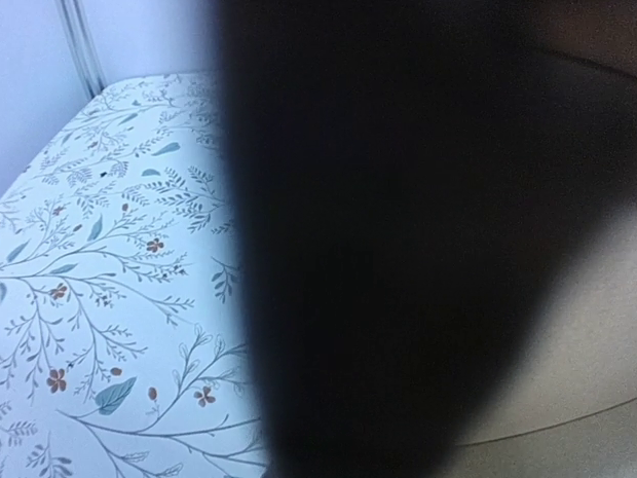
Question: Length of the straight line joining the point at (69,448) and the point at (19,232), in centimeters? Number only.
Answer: 23.2

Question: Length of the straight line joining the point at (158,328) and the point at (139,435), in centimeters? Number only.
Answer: 7.1

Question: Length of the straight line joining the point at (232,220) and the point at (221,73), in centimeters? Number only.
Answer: 29.7

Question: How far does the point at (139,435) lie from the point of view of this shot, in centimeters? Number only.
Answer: 16.0

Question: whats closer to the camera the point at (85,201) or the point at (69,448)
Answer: point at (69,448)

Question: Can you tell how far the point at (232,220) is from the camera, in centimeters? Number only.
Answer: 26.7

